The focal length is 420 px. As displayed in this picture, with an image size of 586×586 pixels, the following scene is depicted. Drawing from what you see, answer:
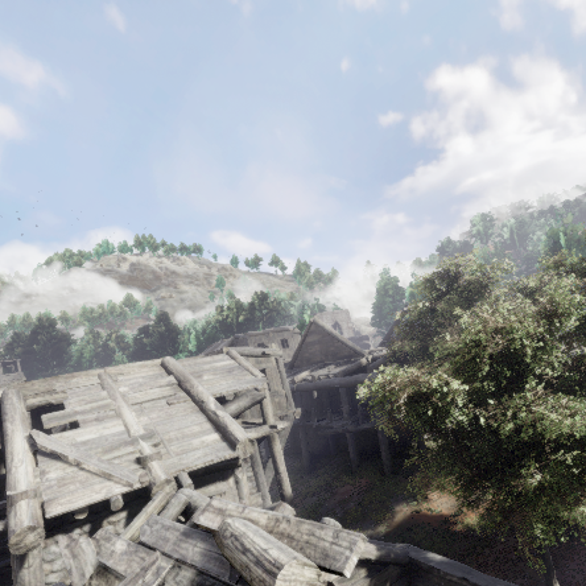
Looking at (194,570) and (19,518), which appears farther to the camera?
(19,518)

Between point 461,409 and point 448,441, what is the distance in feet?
4.84

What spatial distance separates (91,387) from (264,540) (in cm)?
1165

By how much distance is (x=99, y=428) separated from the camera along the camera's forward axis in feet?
37.9

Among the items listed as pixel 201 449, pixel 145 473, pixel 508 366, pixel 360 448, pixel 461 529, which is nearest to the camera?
pixel 508 366

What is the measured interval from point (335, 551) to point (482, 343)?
6.37 m

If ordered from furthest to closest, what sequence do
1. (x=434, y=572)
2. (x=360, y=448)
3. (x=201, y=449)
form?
(x=360, y=448) > (x=201, y=449) > (x=434, y=572)

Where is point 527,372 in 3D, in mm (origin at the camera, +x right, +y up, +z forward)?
(5060, -1771, 8570)

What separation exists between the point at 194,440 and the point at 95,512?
2706mm

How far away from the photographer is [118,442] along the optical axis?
10.8 meters

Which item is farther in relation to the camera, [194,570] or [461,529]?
[461,529]

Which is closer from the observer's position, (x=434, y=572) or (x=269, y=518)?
(x=269, y=518)

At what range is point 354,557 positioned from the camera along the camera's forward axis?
3.48 m

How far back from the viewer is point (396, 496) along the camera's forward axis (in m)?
17.2

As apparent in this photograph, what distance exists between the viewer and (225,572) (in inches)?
164

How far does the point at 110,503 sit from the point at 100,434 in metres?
2.66

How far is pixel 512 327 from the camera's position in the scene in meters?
8.22

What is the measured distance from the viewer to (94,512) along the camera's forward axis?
9317 mm

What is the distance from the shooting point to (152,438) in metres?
10.9

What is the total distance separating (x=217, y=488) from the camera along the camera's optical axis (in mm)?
10729

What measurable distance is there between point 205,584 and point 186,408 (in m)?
8.76

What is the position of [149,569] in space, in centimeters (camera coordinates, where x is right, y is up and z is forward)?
(-170, -334, 491)

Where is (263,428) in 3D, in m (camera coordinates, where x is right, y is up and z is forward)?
(-0.99, -4.81, 14.43)
